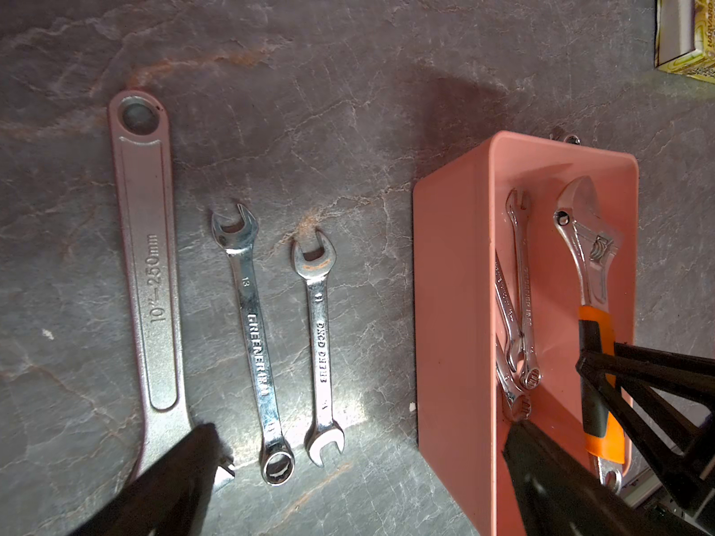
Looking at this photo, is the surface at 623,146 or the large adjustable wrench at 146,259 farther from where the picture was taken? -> the surface at 623,146
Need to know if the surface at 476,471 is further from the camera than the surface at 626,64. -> no
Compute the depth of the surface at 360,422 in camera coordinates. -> 9.0 inches
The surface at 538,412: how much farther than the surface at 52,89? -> 5.6 inches
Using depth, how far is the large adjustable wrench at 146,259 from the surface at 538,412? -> 13.6 inches
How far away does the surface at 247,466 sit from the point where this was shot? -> 7.7 inches
